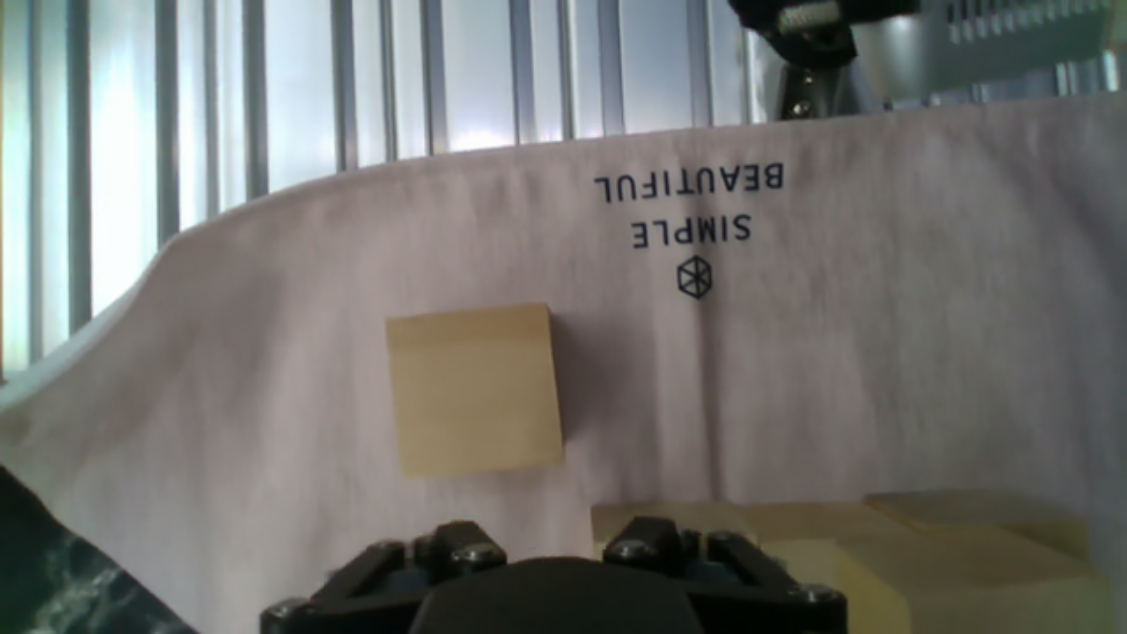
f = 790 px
1. Along the viewing direction, how far away is the block at <476, 405>, in centimeters? Answer in a sentence.
The block at <476, 405> is at a depth of 29.0 centimeters.
2. Measure the width of the block at <476, 405> from the image. Report lengths in centimeters. Answer in a sentence.
The block at <476, 405> measures 5.9 centimeters across.
